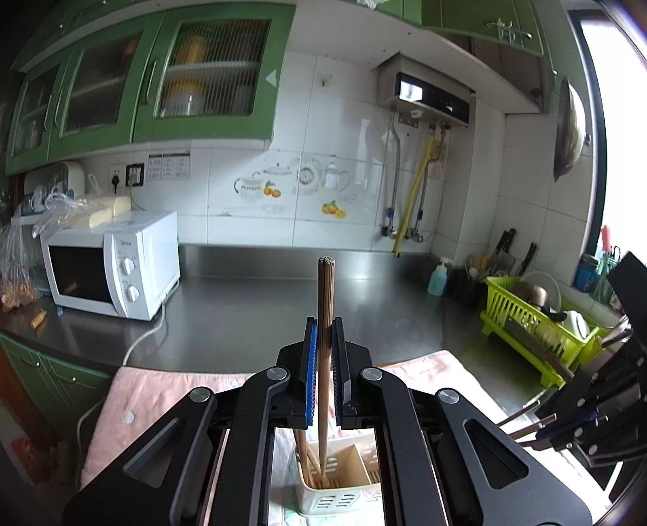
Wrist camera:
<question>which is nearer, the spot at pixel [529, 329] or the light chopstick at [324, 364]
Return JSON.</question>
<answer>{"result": "light chopstick at [324, 364]"}</answer>
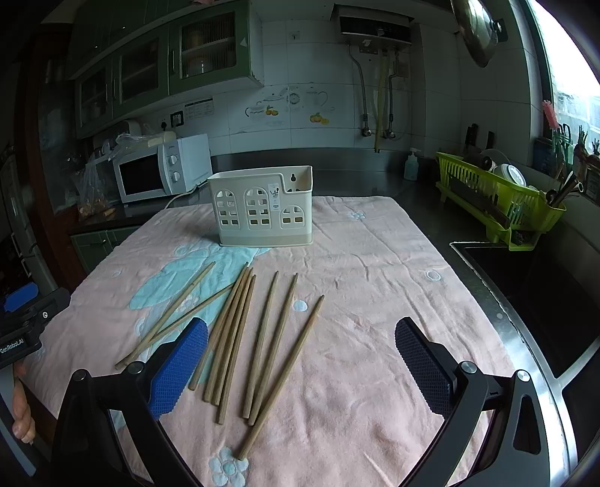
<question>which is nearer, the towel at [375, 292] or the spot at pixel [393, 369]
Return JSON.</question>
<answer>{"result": "spot at pixel [393, 369]"}</answer>
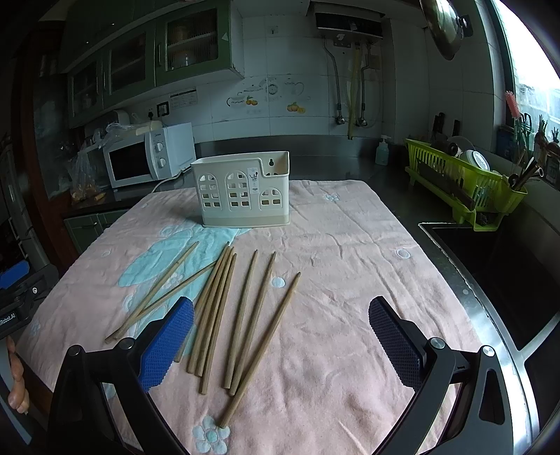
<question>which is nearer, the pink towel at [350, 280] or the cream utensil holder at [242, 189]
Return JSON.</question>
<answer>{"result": "pink towel"}</answer>
